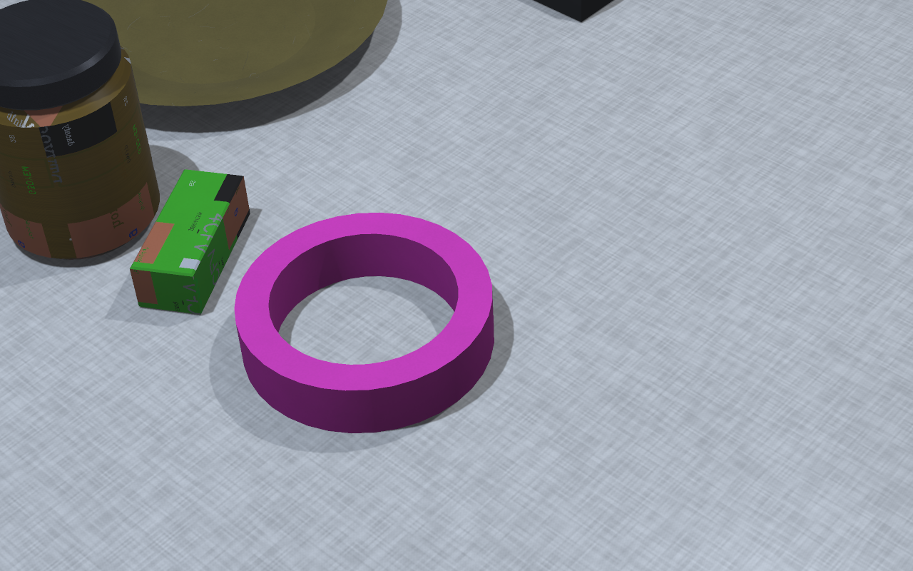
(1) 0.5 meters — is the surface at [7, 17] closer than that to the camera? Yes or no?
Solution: no
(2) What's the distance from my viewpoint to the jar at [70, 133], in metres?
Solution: 0.663 meters
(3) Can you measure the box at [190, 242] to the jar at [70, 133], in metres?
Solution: 0.066 meters
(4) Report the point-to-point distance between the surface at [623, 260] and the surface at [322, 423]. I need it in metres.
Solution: 0.153 meters
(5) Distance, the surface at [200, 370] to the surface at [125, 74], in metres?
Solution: 0.128 meters
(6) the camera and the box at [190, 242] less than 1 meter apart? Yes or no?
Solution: yes
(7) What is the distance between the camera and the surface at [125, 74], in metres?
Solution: 0.679 meters
